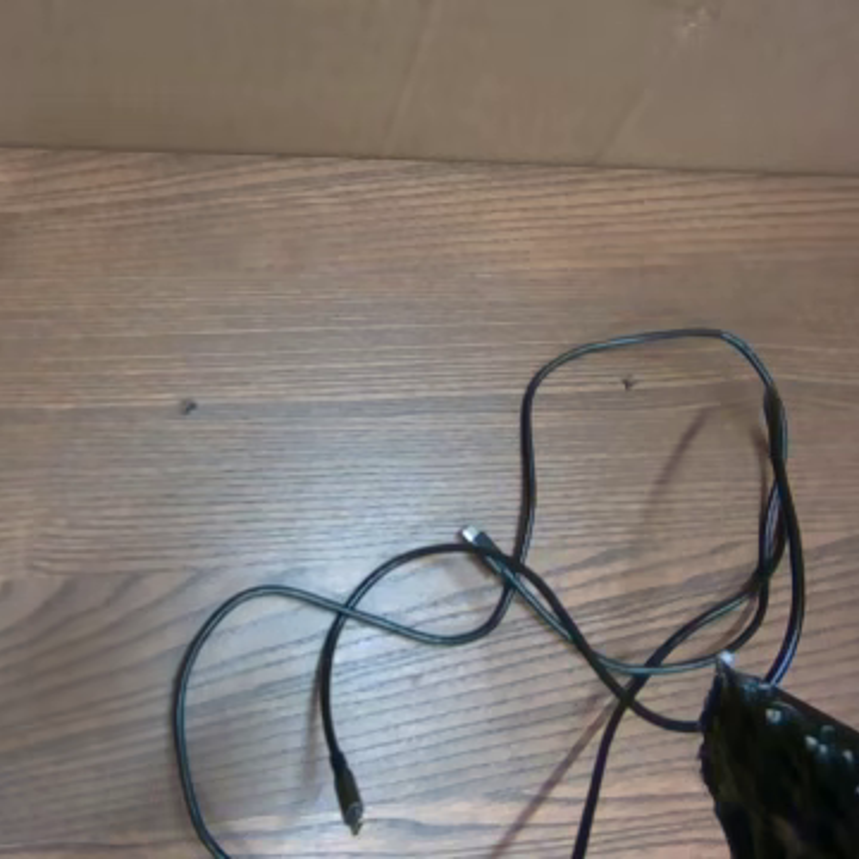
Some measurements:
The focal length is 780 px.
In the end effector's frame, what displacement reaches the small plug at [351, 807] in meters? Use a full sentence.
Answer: For the tool tip to get to the small plug at [351, 807], move it 0.005 m right, 0.259 m down and 0.187 m forward.
